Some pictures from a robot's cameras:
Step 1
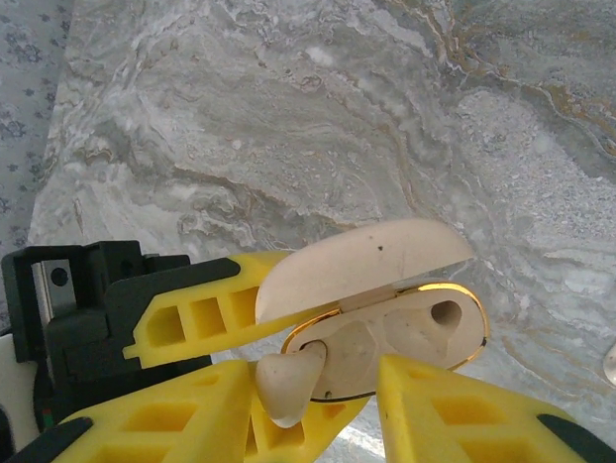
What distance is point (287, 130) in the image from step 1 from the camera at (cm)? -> approximately 35.7 centimeters
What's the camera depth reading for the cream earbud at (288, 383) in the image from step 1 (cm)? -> approximately 8.5 centimeters
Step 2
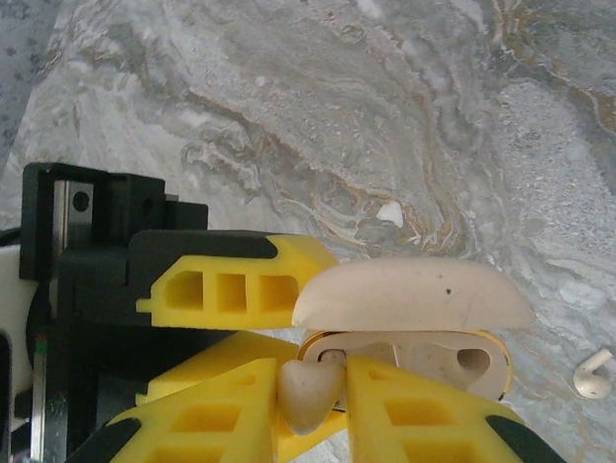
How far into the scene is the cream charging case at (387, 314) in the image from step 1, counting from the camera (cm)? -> approximately 9.8 centimeters
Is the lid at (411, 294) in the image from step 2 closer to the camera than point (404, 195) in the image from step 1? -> yes
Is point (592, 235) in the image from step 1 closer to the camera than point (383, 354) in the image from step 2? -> no
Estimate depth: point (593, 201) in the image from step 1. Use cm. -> approximately 24.0 centimeters
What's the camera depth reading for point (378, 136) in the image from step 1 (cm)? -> approximately 31.4 centimeters
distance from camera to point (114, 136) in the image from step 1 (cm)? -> approximately 48.3 centimeters
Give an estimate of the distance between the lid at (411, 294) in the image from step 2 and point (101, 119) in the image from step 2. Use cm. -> approximately 48.2 centimeters
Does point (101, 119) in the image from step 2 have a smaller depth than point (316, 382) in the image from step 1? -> no
